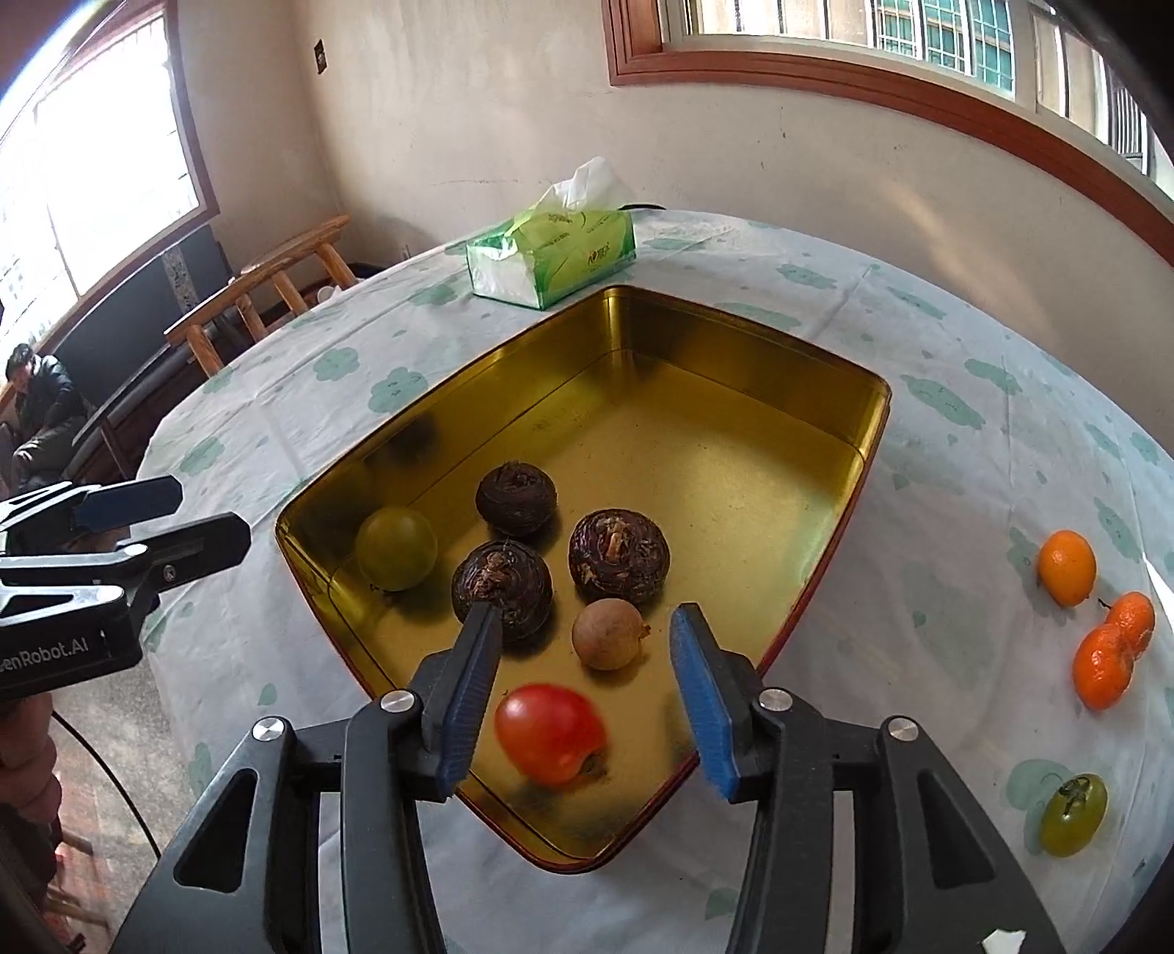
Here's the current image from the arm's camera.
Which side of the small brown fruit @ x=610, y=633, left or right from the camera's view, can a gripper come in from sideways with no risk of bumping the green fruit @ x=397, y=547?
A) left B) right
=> B) right
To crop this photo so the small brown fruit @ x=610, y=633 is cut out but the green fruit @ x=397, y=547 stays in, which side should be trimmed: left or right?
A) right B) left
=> A) right
